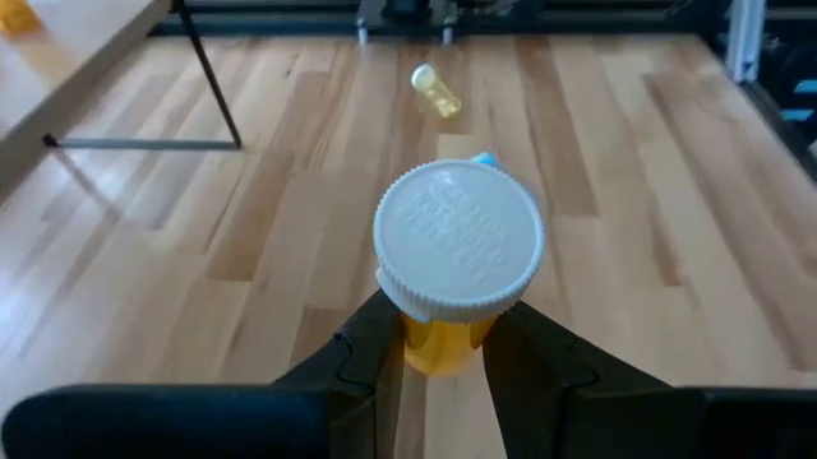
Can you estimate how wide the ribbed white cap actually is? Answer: 1.0 in.
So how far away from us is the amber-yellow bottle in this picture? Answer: 3.3 in.
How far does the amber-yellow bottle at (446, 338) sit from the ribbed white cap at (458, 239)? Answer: 1.1 in.
